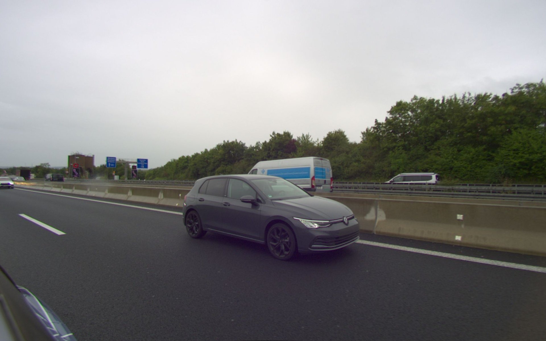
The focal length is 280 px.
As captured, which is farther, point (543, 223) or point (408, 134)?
point (408, 134)

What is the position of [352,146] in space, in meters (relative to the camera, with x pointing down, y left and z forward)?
(-4.28, -15.93, 54.25)

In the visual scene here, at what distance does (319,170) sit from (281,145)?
171 feet

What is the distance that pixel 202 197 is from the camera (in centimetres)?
594

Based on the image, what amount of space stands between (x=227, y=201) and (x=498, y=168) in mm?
39139

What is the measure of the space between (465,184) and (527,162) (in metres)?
19.5

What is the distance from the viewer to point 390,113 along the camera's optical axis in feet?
155

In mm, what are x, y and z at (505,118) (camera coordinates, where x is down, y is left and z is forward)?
(-6133, -29229, 35024)

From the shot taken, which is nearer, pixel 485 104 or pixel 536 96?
pixel 485 104

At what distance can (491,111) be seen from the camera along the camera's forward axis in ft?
119

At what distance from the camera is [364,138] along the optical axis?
58.8 meters

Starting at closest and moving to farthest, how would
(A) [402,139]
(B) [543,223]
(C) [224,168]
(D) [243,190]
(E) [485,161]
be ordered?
(B) [543,223] → (D) [243,190] → (E) [485,161] → (A) [402,139] → (C) [224,168]

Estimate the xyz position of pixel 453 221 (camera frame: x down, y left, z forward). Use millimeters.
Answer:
(1039, -3814, 5857)

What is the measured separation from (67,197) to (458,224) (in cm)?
2377

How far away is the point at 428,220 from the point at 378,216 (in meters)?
1.08

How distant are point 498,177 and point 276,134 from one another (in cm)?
4447

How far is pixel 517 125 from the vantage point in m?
34.3

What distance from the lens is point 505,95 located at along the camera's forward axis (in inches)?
1398

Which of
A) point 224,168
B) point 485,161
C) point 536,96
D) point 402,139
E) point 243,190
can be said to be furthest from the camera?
point 224,168

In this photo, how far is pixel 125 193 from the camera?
1634 cm

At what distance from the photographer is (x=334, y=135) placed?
58976 millimetres

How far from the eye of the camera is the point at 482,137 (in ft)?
119

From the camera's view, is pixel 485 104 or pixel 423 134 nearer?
pixel 485 104
